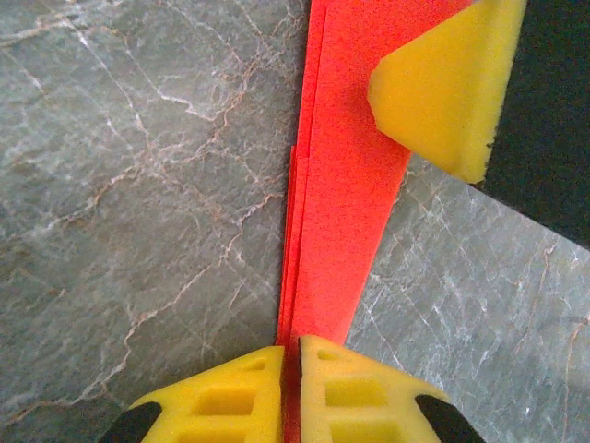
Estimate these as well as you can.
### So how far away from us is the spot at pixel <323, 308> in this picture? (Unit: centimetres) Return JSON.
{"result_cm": 10.2}

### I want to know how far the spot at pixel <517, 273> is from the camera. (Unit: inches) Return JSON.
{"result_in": 6.9}

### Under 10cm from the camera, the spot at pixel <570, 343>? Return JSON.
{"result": false}

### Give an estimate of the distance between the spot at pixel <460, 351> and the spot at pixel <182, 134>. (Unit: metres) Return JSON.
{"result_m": 0.134}

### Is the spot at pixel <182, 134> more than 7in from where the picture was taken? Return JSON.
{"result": false}

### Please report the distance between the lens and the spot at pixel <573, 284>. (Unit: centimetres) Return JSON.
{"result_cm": 21.9}

